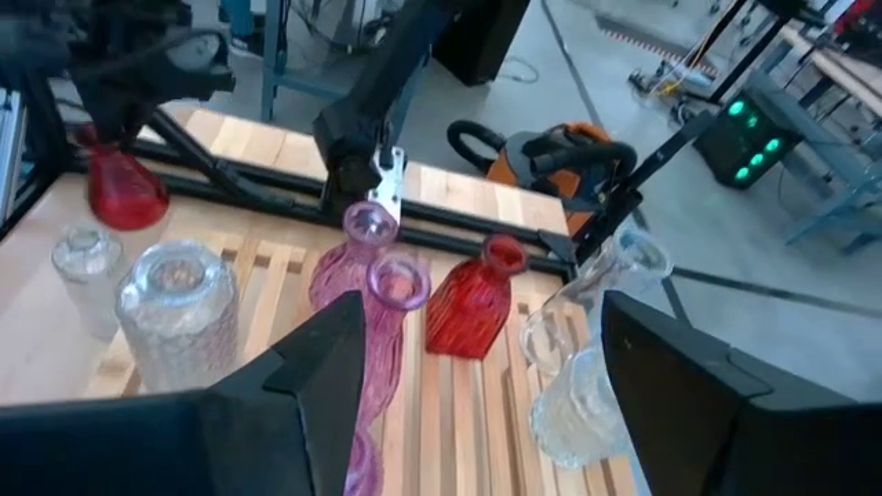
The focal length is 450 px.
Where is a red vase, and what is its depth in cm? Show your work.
Location: (470, 302)
Edge pixels: (442, 284), (509, 309)
Size in pixels = sqrt((509 - 442)**2 + (309 - 284)**2) = 72 px
Real size ~ 5.6 cm
Depth = focal length * real size / size in pixels = 450 * 5.6 / 72 = 35.0 cm
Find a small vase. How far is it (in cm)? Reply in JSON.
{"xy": [400, 287], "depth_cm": 23.1}
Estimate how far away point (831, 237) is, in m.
3.230
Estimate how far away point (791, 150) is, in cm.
320.9
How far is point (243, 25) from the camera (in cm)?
214.7
